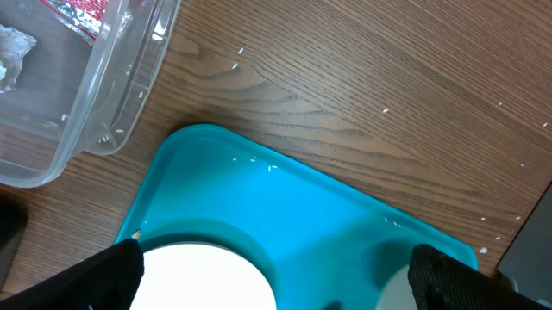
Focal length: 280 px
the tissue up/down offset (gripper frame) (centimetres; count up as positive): +5.6
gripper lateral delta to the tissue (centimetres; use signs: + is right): -20.3
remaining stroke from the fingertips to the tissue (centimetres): 16.4
